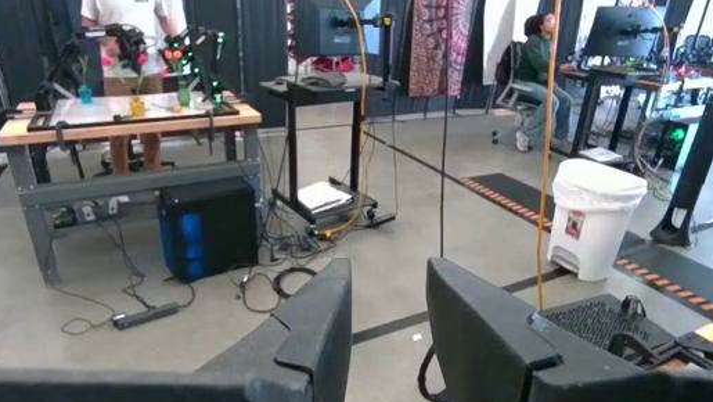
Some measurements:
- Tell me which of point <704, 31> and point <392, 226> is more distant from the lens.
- Point <704, 31>.
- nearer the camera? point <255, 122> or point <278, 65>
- Point <255, 122>.
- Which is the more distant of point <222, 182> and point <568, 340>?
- Point <222, 182>.
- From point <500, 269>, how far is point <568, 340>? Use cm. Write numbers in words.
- Two hundred seventy-two centimetres.
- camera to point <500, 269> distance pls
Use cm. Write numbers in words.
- Two hundred sixty-four centimetres.
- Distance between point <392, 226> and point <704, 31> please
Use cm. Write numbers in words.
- Four hundred twenty-one centimetres.
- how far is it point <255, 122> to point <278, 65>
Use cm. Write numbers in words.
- Two hundred thirty-seven centimetres.
